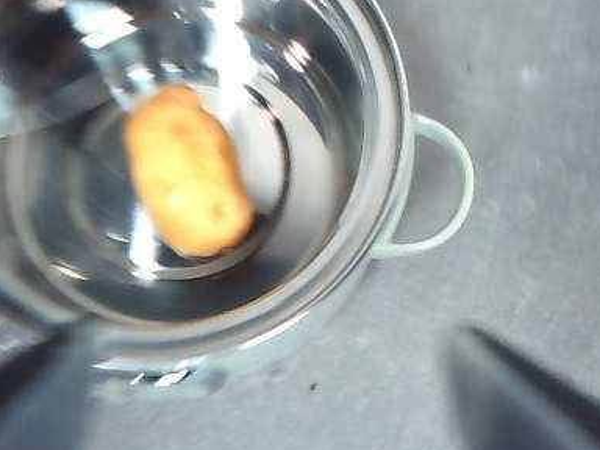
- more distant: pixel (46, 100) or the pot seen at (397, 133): pixel (46, 100)
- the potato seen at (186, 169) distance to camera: 346 millimetres
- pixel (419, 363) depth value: 437 millimetres
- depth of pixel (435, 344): 440 millimetres
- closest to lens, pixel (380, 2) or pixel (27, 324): pixel (27, 324)
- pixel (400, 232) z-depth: 453 millimetres
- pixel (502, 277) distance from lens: 450 millimetres
